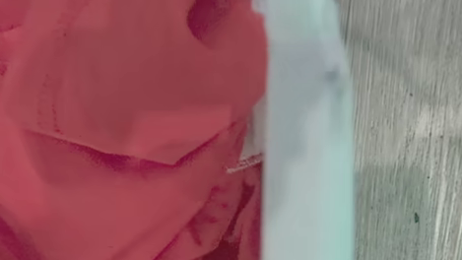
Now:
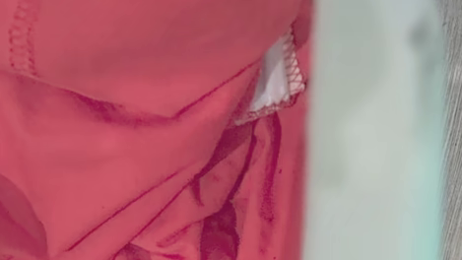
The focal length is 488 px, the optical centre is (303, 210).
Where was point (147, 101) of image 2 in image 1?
moved
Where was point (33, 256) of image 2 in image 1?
moved
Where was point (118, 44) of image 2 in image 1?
moved
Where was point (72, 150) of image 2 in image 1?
moved
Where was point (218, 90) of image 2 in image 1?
moved
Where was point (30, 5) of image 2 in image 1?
moved
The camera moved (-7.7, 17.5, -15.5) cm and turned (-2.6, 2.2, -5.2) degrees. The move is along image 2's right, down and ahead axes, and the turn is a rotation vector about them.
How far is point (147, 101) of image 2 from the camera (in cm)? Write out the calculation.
Same point in image 1: it moved, so can't triangulate
Depth ≈ 12.3 cm
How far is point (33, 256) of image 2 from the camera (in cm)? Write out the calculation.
Same point in image 1: it moved, so can't triangulate
Depth ≈ 15.1 cm
